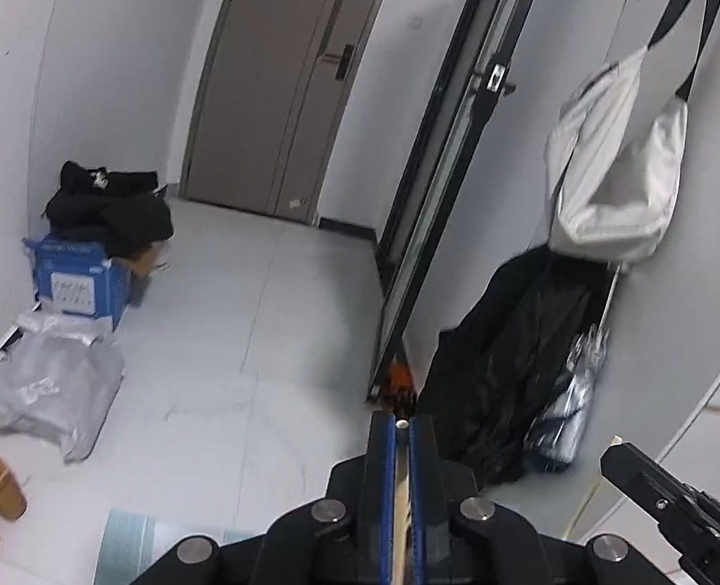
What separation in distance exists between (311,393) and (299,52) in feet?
6.036

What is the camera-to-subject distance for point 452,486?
88 millimetres

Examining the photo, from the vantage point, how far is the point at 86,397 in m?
0.831

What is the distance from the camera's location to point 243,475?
92.9 centimetres

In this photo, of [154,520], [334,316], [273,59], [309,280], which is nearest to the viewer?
[154,520]

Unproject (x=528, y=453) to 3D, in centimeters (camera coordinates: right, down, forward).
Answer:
(24.9, 23.8, 56.9)

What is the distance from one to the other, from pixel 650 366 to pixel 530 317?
18.1cm

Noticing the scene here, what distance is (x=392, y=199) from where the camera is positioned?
8.203ft

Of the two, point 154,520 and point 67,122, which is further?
point 67,122

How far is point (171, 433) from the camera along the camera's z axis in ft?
3.180

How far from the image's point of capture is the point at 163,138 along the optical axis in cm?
206.0

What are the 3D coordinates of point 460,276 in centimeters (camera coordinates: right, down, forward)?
(27.7, -4.6, 115.9)

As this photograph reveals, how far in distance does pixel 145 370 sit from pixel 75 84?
3.057ft

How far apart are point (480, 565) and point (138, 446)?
41.45 inches

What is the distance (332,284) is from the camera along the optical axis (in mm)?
1948

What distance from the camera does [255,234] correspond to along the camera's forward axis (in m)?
2.222

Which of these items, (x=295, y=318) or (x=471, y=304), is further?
(x=295, y=318)

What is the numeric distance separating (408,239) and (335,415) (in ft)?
3.313

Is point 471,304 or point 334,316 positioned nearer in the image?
point 471,304

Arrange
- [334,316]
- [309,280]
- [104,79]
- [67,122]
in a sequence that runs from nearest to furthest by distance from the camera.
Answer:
[67,122] < [104,79] < [334,316] < [309,280]

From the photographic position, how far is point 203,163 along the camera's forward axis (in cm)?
234.5

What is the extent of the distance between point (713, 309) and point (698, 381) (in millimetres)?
87

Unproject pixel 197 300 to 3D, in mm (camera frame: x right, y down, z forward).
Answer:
(-611, 24, 1527)
